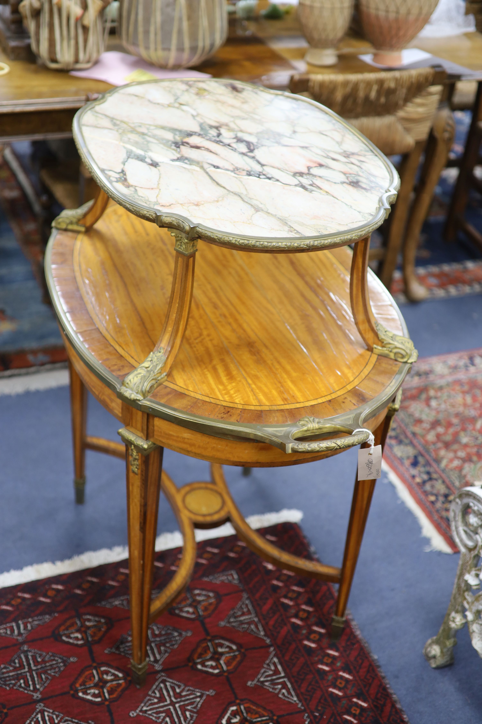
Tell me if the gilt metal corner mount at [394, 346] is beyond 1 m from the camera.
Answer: Yep
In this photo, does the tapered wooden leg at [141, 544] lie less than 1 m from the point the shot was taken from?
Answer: Nope
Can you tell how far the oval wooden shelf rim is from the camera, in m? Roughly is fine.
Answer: 1.8
